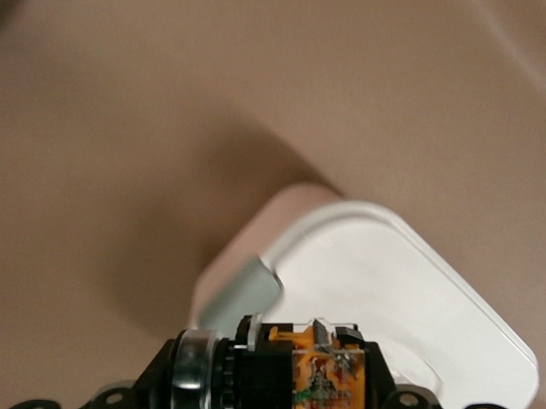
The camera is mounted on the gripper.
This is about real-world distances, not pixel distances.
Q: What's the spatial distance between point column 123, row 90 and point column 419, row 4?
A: 286mm
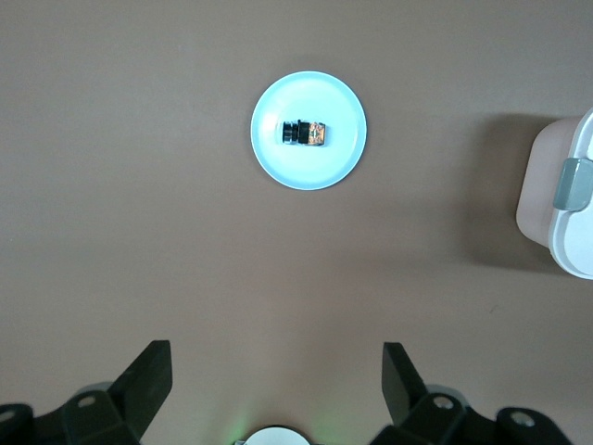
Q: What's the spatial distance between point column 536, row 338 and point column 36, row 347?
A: 939mm
